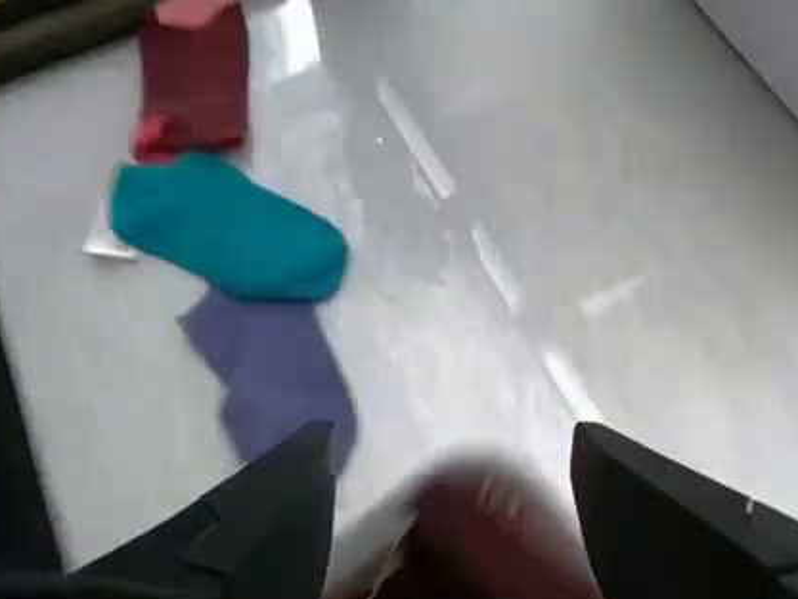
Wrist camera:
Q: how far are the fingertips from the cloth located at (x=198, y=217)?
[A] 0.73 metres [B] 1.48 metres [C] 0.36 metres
[C] 0.36 metres
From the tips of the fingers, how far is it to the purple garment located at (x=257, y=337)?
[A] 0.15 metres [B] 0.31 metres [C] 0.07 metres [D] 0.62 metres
[B] 0.31 metres
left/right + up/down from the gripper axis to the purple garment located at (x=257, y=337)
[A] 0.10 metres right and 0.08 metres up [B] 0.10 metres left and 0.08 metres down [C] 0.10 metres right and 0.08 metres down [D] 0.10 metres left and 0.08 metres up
[B] 0.10 metres left and 0.08 metres down
